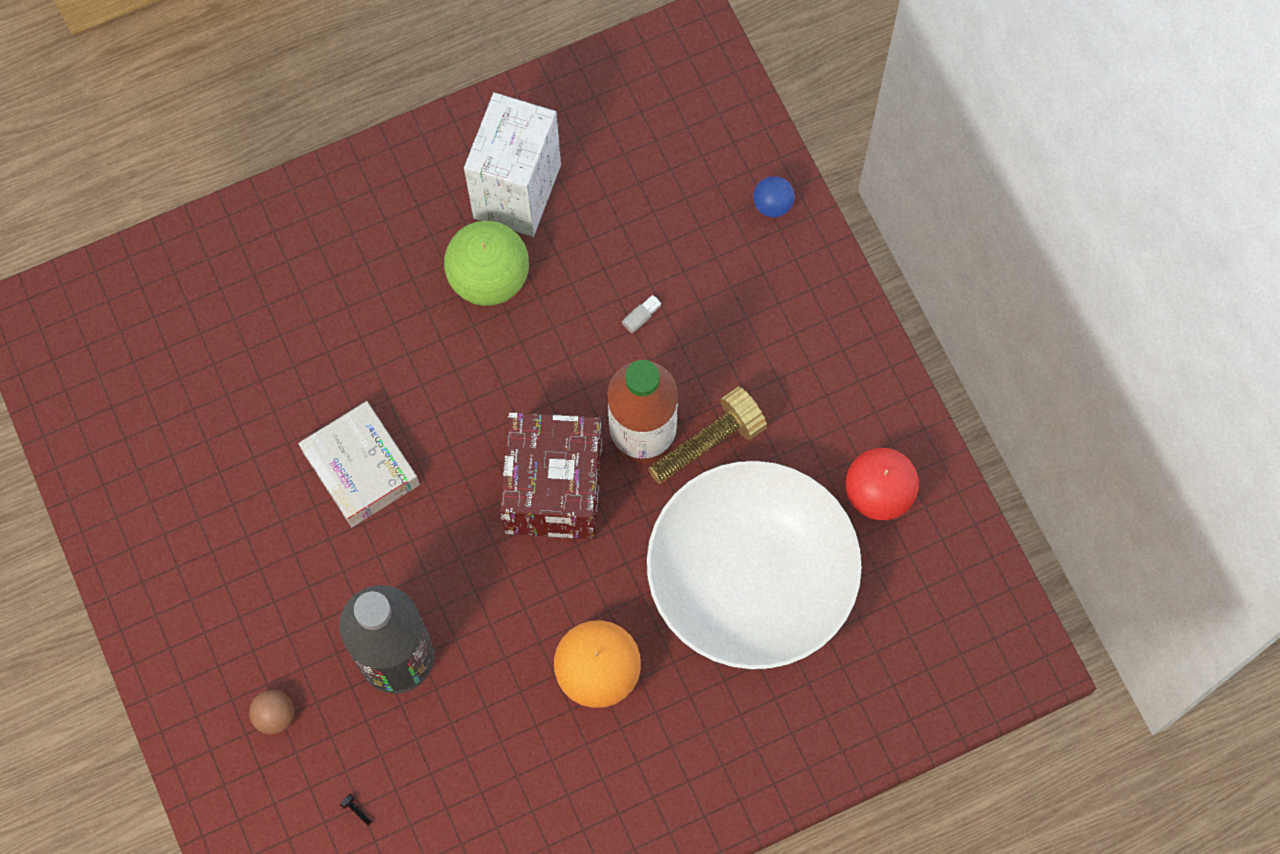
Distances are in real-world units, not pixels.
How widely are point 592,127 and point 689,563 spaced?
1.506 feet

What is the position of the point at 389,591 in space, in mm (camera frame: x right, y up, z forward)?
(-215, -141, 1872)

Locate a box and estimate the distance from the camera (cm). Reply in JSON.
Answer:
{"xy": [513, 164], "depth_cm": 202.3}

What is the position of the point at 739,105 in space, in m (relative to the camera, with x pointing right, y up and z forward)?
(0.099, 0.321, 2.173)

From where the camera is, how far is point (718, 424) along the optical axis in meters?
2.04

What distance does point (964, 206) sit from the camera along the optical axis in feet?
8.41

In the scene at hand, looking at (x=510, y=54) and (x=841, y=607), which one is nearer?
(x=841, y=607)

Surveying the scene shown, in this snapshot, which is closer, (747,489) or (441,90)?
(747,489)

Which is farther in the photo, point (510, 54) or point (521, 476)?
point (510, 54)

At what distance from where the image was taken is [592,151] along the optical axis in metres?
2.16

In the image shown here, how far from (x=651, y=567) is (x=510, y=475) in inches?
6.01

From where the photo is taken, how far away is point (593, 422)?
1991mm

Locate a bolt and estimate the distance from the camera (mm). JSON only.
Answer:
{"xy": [354, 808], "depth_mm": 1946}

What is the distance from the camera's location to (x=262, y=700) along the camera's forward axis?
1949 mm

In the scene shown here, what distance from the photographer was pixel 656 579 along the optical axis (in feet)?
6.50

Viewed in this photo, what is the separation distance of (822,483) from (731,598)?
0.14 m

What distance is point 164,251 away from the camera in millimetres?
2126

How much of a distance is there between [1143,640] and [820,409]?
740 millimetres

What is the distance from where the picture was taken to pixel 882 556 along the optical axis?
2027 millimetres
